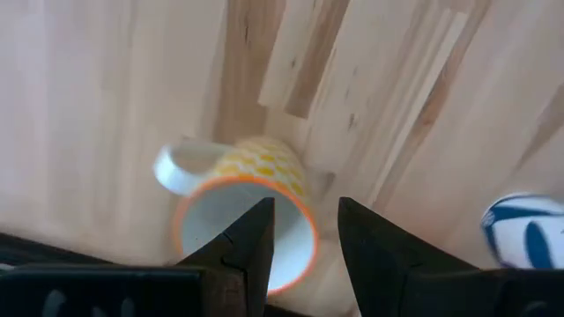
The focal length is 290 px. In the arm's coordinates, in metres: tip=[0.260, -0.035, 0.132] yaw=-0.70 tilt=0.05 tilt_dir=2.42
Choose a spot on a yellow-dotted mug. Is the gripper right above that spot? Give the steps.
Yellow-dotted mug: at (226, 176)
Where the gripper would land: (305, 125)
Offset right in the image ≈ -0.044 m
Offset up in the image ≈ -0.004 m
Image right, in the arm's axes = (cos(yaw), sin(yaw)) = (cos(-0.70), sin(-0.70)) = (0.765, -0.644)
Image up, in the arm's axes = (-sin(yaw), cos(yaw)) = (0.644, 0.765)
Move = offset right · image right + offset up · image up = -0.044 · (0.765, -0.644) + (-0.004) · (0.644, 0.765) = (-0.036, 0.025) m
New position = tip + move = (0.260, -0.035) + (-0.036, 0.025) = (0.224, -0.010) m
Length of the move = √((-0.036)² + 0.025²) = 0.044 m
Lined up (within 0.02 m)? 0.044 ≥ 0.02, so no
